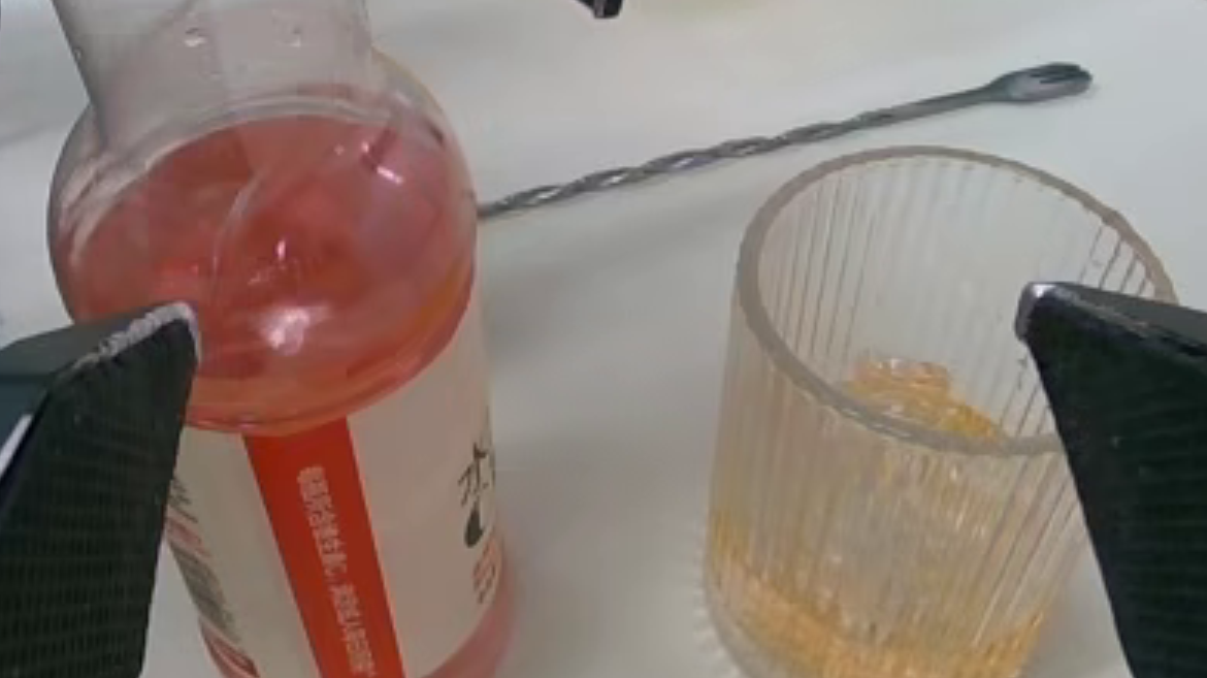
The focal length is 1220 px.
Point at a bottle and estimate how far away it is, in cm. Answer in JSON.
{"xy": [258, 171], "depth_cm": 15.0}
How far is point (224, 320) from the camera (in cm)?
15.4
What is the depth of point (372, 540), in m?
0.18
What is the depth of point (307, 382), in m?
0.16
